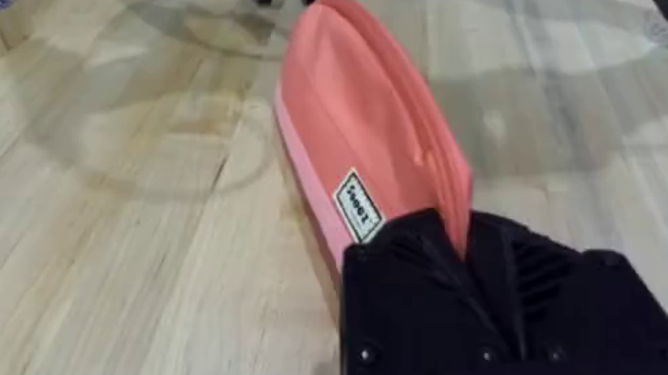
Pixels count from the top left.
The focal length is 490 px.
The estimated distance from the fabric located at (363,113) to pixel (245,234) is 4.3 inches.
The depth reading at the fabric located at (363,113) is 8.6 inches.
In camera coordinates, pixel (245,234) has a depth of 11.1 inches.
